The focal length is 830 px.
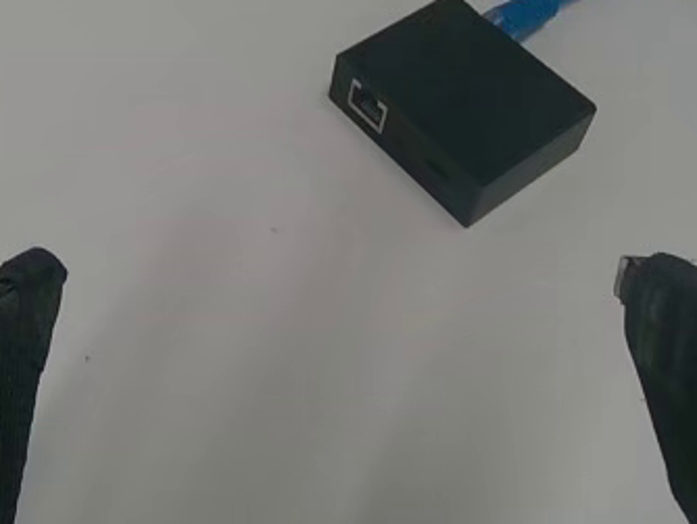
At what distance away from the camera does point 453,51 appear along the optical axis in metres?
0.22

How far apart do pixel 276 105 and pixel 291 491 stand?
0.11m

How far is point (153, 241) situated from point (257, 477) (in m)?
0.06

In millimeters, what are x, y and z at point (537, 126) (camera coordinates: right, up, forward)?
(47, 34, 212)

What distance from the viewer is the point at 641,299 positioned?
0.10m

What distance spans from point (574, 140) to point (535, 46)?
46mm

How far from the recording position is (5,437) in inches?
3.18

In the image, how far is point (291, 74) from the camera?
23.6 centimetres

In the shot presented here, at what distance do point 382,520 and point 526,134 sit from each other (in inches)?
3.96

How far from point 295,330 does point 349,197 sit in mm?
43

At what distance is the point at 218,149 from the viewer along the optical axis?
0.22 metres

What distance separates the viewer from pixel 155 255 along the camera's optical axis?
195 mm

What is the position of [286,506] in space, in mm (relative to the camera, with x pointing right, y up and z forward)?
(-12, -48, 166)

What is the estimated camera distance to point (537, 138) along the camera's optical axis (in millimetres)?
210

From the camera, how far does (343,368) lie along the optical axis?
0.612ft

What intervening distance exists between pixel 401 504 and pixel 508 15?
14.8 cm

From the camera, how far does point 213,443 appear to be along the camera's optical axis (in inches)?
6.70

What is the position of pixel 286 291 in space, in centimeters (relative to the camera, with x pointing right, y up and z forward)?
(-1.5, -0.7, 19.7)
